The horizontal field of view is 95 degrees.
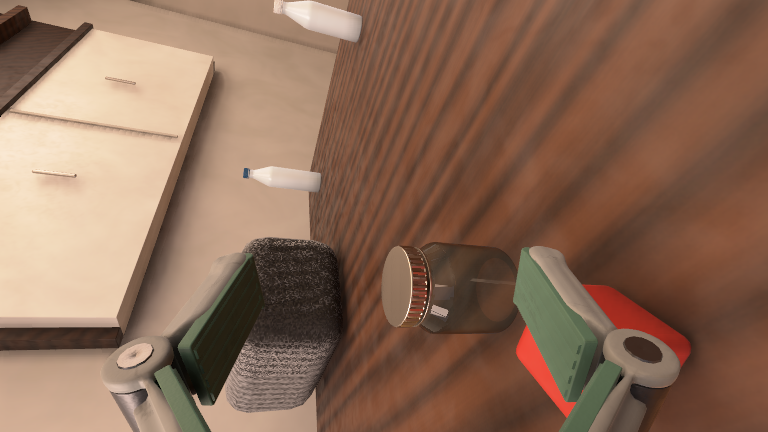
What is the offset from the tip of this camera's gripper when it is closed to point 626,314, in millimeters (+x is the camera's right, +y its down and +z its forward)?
(114, 24, 34)

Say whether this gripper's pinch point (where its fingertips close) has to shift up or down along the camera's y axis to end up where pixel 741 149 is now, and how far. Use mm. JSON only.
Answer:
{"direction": "up", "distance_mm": 51}

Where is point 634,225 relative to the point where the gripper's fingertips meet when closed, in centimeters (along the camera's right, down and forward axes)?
(13.5, -1.7, 5.8)

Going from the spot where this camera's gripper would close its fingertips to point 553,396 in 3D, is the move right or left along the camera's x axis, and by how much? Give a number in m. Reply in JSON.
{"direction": "right", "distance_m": 0.080}

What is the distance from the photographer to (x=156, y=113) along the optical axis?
1755 millimetres

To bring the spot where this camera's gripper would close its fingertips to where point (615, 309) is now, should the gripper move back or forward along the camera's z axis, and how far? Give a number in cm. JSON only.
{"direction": "forward", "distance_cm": 3.7}

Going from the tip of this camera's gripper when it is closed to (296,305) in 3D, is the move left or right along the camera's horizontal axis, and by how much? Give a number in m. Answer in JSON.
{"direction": "left", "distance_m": 0.165}

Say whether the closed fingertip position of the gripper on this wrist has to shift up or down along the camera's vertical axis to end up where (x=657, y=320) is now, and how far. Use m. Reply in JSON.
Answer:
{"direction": "down", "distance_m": 0.027}

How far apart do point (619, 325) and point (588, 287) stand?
3.3cm

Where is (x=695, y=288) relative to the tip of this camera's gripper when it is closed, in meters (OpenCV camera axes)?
(0.142, 0.011, 0.029)

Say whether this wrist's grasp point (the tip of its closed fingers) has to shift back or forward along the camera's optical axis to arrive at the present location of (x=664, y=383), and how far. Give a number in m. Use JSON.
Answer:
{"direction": "back", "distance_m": 0.056}

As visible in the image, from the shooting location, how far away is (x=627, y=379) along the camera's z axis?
7.8 cm

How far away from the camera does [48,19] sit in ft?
7.31

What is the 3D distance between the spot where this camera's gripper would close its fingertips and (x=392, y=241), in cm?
38.9

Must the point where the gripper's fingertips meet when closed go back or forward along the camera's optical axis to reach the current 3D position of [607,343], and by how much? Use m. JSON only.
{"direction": "back", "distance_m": 0.048}

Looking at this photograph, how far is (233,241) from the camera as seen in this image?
1.52 metres

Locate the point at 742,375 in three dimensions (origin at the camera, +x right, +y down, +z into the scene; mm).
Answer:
(146, 65, 145)

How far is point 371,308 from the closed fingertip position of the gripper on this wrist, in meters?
0.47

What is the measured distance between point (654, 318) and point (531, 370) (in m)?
0.06
